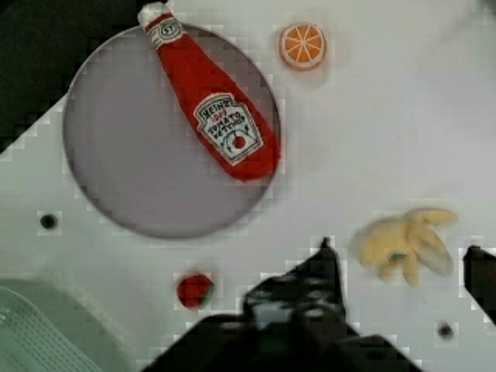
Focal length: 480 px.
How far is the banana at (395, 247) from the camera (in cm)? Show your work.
Real span: about 11.1 cm
Opposite edges: (351, 247), (445, 247)
Span in the image = 445 - 351 = 94 px
Depth = focal length * real span / span in the image = 480 * 11.1 / 94 = 56.7 cm
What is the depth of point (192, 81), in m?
0.516
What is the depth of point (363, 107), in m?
0.577
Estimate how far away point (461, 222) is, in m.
0.570
